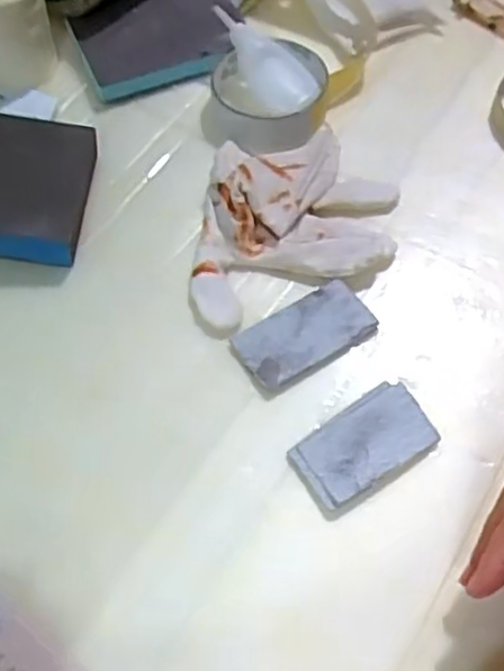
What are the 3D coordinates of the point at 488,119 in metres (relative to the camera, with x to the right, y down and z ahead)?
(0.161, -0.146, 0.510)

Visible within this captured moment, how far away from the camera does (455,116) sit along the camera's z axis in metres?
0.516

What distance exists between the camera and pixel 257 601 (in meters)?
0.346

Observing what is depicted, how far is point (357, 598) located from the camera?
13.64 inches

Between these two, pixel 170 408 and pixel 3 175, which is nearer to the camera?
pixel 170 408

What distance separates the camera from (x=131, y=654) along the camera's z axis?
329 mm

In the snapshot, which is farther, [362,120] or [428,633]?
[362,120]

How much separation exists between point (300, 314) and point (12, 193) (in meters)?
0.191

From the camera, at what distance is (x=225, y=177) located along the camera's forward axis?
47.9 cm

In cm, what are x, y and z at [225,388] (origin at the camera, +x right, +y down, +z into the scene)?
(-1.5, 3.0, 40.7)

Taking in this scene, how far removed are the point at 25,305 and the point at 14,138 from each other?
116 millimetres

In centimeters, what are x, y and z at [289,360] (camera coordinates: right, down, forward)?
(2.1, 1.4, 41.4)

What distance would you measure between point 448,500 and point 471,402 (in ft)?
0.202

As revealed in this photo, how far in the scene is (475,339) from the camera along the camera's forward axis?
0.427 meters

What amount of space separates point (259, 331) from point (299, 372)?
0.114 feet

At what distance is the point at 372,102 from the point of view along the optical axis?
524 millimetres

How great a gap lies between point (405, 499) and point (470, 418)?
0.063 meters

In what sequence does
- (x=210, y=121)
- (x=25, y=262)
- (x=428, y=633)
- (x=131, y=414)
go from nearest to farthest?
1. (x=428, y=633)
2. (x=131, y=414)
3. (x=25, y=262)
4. (x=210, y=121)

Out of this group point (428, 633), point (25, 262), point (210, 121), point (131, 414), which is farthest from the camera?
point (210, 121)

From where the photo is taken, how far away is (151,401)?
0.406 metres

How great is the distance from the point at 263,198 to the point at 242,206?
23mm

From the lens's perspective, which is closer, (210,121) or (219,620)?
(219,620)

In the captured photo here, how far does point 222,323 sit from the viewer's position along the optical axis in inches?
16.78
